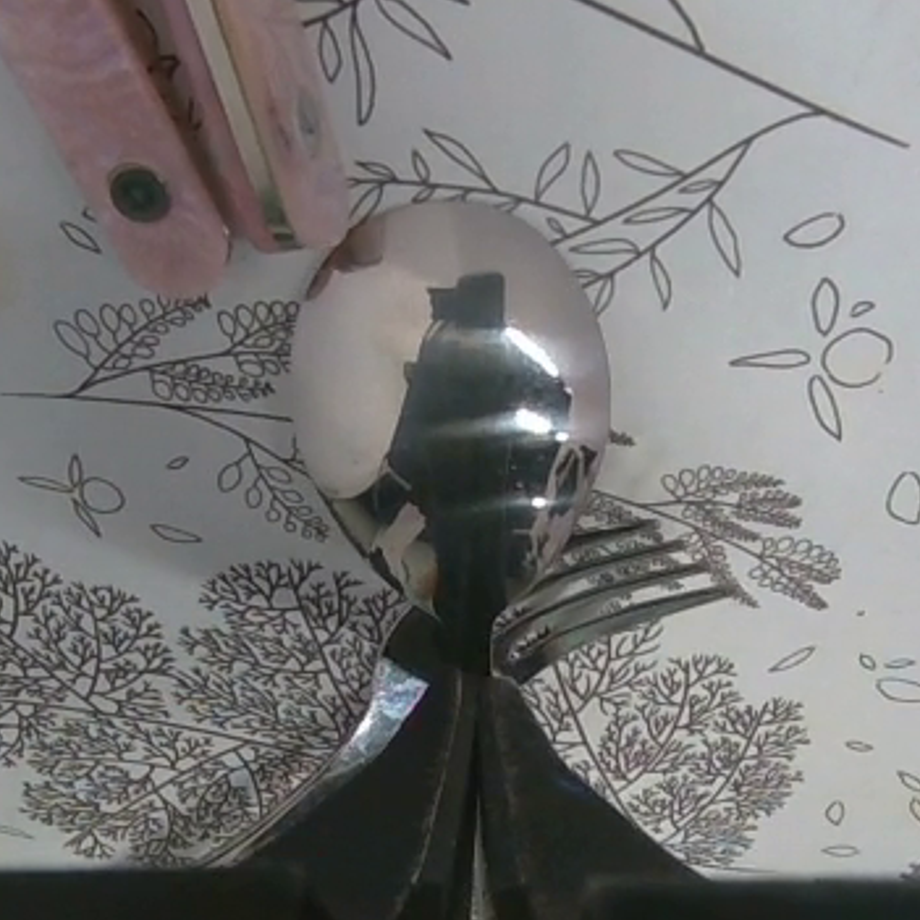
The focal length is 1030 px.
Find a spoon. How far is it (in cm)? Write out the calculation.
Position in the image: (449, 368)
Edges: (367, 557), (531, 229)
Size in pixels = √((531 − 367)² + (557 − 229)²) = 367 px
Physical size ≈ 4.5 cm
Distance from the camera = focal length × physical size ÷ size in pixels = 1030 × 4.5 ÷ 367 = 12.6 cm
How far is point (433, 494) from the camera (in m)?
0.124
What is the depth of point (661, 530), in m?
0.140
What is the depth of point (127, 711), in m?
0.163
